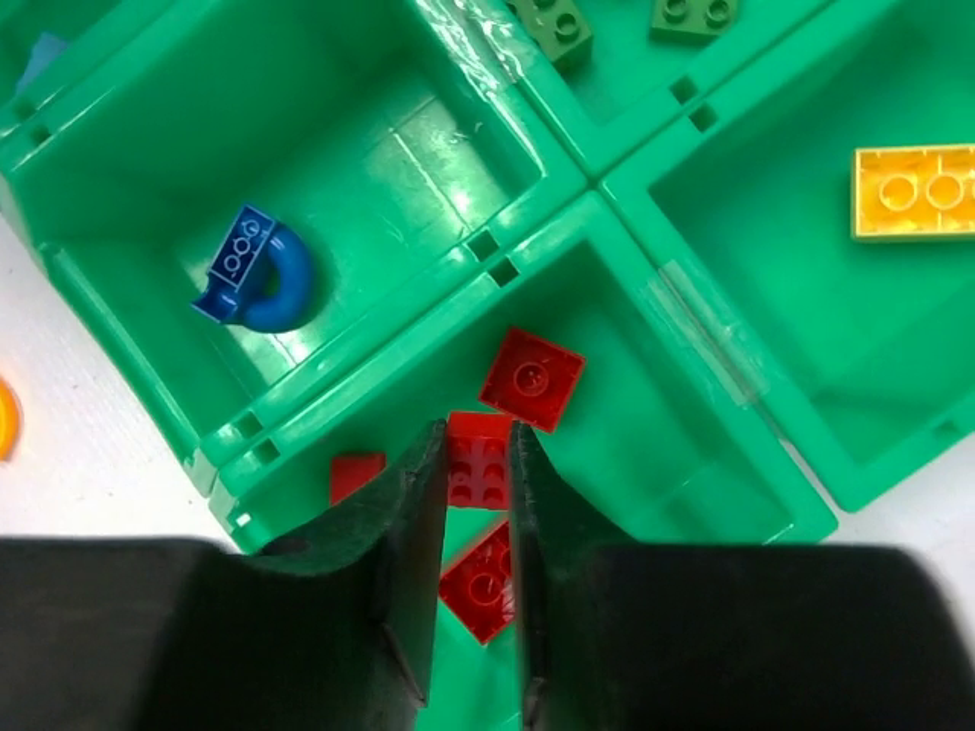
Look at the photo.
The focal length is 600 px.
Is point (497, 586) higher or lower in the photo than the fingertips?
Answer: Lower
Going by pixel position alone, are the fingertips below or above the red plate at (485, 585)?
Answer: Above
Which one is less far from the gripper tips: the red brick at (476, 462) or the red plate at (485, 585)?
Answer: The red brick
